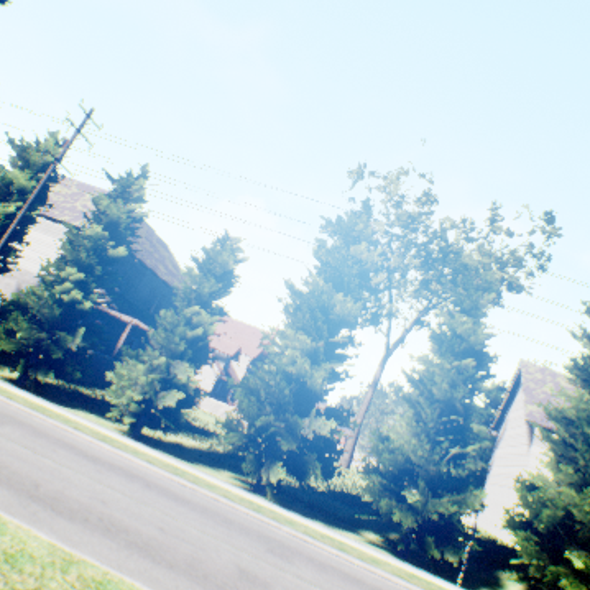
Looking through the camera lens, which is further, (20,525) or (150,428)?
(150,428)

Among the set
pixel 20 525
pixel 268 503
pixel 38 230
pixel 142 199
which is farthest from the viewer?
pixel 38 230

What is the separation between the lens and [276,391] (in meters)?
20.9

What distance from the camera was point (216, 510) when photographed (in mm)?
14794

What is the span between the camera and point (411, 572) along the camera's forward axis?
16773 millimetres

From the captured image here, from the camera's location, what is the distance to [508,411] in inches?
1449

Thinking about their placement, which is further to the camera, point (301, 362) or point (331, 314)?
point (331, 314)

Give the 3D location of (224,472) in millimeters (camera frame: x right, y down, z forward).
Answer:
(-2731, 6944, 22633)

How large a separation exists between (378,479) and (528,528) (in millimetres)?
5408

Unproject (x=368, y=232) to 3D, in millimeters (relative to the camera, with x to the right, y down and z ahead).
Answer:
(3261, -2774, 22492)

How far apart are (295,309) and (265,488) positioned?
676 centimetres

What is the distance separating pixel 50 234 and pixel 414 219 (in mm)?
24205

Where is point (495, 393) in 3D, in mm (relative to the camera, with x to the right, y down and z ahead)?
(21493, 10214, 56633)

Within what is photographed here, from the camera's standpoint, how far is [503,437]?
36.1 metres

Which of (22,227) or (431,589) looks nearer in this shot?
(431,589)

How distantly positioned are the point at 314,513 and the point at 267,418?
4801 mm

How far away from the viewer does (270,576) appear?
10.8 m

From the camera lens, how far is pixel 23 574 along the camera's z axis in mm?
6501

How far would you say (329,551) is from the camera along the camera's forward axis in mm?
15486

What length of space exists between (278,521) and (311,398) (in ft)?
18.2

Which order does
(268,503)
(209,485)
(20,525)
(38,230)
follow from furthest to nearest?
(38,230)
(268,503)
(209,485)
(20,525)

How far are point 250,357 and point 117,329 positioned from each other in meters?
33.0

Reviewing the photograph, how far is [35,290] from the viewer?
919 inches
